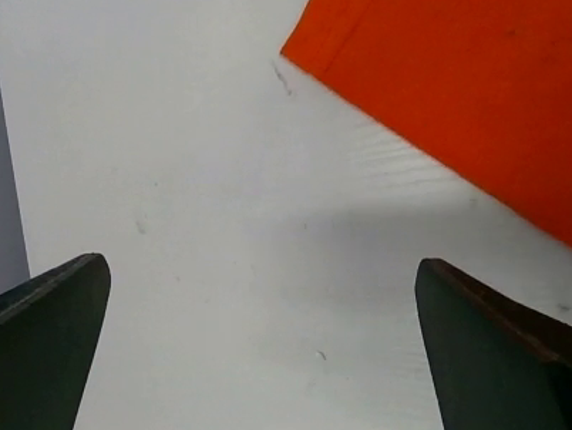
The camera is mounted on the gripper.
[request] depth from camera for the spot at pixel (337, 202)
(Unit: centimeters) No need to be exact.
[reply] 22
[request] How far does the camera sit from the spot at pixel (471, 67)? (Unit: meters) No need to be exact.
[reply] 0.18
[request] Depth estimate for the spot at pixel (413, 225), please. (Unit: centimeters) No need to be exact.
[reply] 20
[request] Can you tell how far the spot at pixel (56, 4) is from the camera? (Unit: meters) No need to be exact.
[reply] 0.29
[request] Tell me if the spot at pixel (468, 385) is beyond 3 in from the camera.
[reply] yes
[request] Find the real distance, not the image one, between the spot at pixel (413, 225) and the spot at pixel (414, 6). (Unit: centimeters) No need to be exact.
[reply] 8
